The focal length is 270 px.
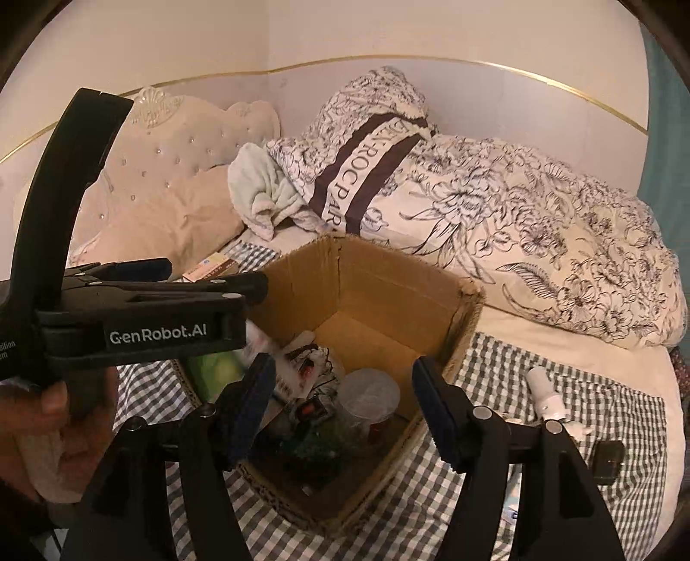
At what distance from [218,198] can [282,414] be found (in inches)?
23.25

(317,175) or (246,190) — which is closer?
(317,175)

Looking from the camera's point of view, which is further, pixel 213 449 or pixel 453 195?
pixel 453 195

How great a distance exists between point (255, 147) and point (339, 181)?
1.211 feet

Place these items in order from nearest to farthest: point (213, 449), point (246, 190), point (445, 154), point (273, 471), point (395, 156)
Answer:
point (213, 449) < point (273, 471) < point (395, 156) < point (445, 154) < point (246, 190)

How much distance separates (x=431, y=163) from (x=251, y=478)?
546 mm

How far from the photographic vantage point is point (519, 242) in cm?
39.3

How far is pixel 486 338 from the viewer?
15.62 inches

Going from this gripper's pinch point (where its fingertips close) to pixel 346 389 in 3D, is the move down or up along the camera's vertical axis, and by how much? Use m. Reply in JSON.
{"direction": "down", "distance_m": 0.059}

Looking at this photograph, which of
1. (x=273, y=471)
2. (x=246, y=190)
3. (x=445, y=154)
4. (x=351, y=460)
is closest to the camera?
(x=273, y=471)

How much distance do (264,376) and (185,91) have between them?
1556 millimetres

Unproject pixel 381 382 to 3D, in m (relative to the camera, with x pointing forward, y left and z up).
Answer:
(0.248, -0.036, -0.091)

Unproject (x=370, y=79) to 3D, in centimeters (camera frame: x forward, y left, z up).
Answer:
(68.8, -8.6, 70.8)

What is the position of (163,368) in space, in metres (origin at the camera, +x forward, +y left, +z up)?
(0.343, 0.291, -0.126)

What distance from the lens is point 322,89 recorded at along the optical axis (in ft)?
3.76

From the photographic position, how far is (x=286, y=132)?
4.712ft

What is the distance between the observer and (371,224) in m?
0.48

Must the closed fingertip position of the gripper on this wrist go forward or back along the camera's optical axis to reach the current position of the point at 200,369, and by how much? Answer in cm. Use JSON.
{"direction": "forward", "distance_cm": 7.4}

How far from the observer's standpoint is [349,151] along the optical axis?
0.49 metres

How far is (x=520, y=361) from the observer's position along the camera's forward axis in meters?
0.36

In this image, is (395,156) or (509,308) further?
(395,156)

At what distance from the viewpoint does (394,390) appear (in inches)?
9.48

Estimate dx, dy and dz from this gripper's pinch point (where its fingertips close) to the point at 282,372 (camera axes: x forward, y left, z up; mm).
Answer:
(95, 56, -36)

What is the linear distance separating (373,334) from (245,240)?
0.44 metres

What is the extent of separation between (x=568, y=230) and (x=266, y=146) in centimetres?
80.4

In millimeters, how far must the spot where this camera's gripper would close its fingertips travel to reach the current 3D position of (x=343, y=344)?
268

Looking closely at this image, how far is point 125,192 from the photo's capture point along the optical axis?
82.1 cm
